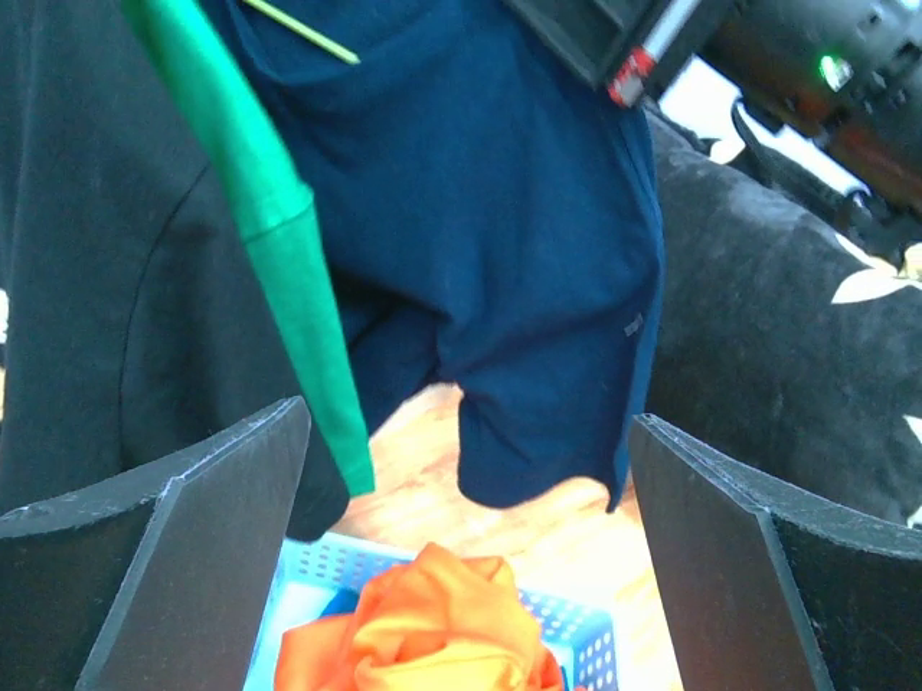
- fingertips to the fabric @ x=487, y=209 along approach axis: 15.2cm
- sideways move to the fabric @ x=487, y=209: right by 0.6cm
